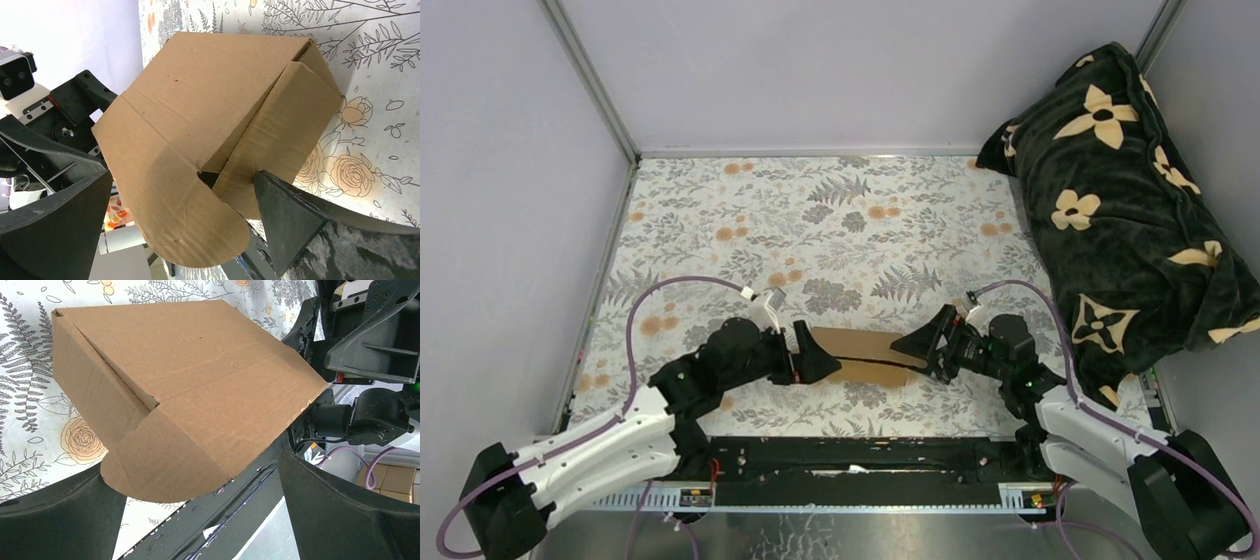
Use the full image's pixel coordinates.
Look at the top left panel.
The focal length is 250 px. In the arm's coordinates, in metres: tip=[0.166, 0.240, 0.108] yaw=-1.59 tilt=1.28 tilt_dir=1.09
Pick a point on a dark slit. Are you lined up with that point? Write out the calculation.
Dark slit: pixel (207, 177)
Where the gripper would land if it went straight down: (318, 149)
Error right in the picture ≈ 0.016 m, after correcting for the viewing angle (in raw pixels, the point is left of the landing spot)
Error up in the picture ≈ 0.006 m, after correcting for the viewing angle (in raw pixels, the point is below the landing spot)
Picture right, in the arm's axes = (cos(yaw), sin(yaw)) = (cos(-1.59), sin(-1.59)) = (-0.019, -1.000)
Picture up, in the arm's axes = (-sin(yaw), cos(yaw)) = (1.000, -0.019)
Move = error right × picture right + error up × picture up = 0.016 × (-0.019, -1.000) + 0.006 × (1.000, -0.019) = (0.006, -0.016) m
New position = tip + move = (0.166, 0.240) + (0.006, -0.016) = (0.172, 0.224) m
Distance to move = √(0.006² + (-0.016)²) = 0.017 m
Lined up (within 0.02 m)? 0.017 < 0.02, so yes
